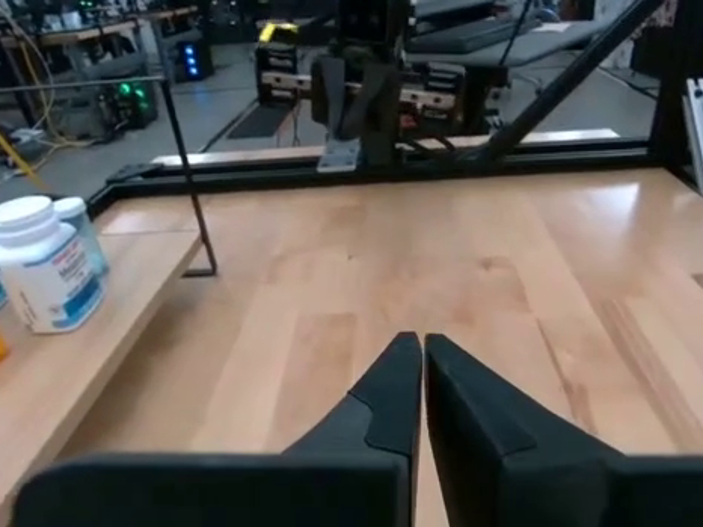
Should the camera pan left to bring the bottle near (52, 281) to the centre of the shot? yes
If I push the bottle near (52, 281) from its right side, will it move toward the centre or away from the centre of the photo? away from the centre
